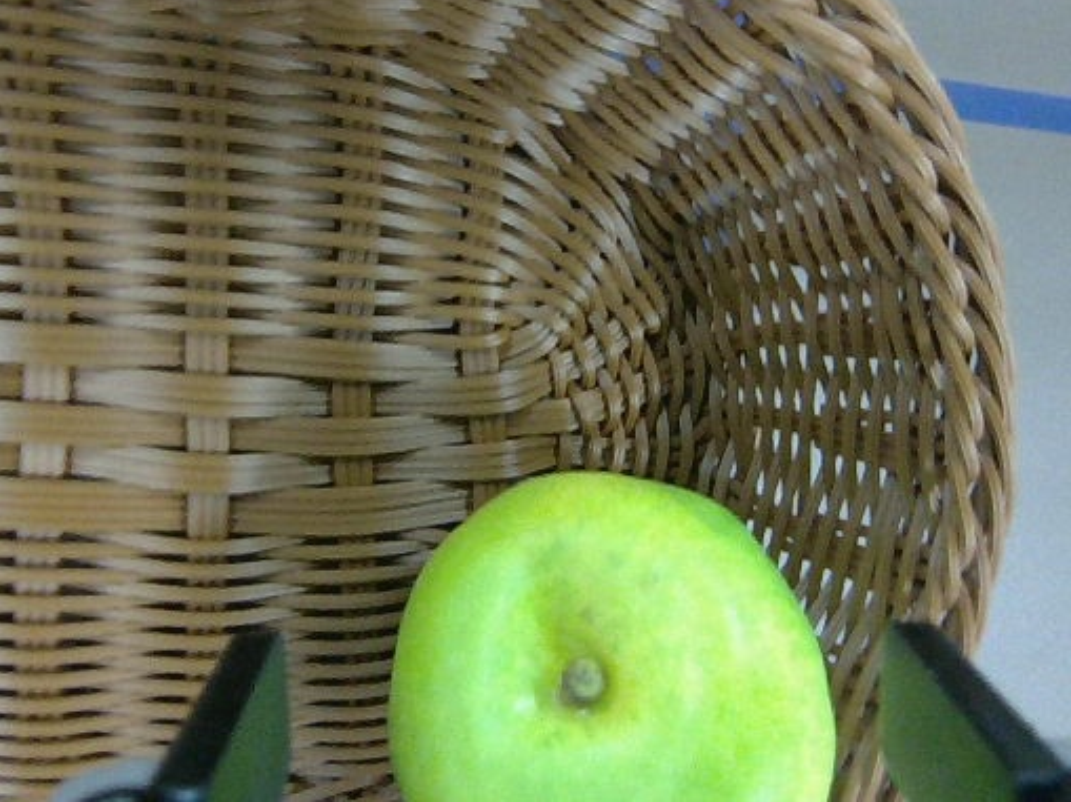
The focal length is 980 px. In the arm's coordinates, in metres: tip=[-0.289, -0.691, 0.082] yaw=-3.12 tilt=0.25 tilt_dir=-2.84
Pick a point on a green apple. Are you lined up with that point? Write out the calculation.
Green apple: pixel (611, 664)
Where the gripper would land: (545, 609)
Error right in the picture: about 0.011 m
Error up in the picture: about -0.009 m
Picture right, in the arm's axes = (cos(yaw), sin(yaw)) = (cos(-3.12), sin(-3.12)) = (-1.000, -0.022)
Picture up, in the arm's axes = (-sin(yaw), cos(yaw)) = (0.022, -1.000)
Move = error right * picture right + error up * picture up = 0.011 * (-1.000, -0.022) + (-0.009) * (0.022, -1.000) = (-0.011, 0.009) m
Target = tip + move = (-0.289, -0.691) + (-0.011, 0.009) = (-0.300, -0.682) m
Distance to move = sqrt((-0.011)^2 + 0.009^2) = 0.014 m
Lined up (within 0.02 m)? 0.014 < 0.02, so yes
